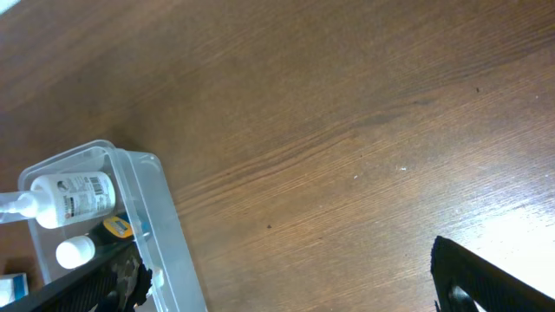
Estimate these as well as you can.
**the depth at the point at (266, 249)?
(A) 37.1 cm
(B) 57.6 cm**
(A) 37.1 cm

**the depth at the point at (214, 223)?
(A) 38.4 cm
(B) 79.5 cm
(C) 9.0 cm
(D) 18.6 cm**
(A) 38.4 cm

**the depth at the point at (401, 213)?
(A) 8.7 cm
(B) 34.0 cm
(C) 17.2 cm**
(B) 34.0 cm

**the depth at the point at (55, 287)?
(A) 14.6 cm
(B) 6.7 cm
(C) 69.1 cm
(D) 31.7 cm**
(B) 6.7 cm

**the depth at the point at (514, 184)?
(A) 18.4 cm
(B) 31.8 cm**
(B) 31.8 cm

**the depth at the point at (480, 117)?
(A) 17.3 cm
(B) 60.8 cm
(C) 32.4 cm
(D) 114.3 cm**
(C) 32.4 cm

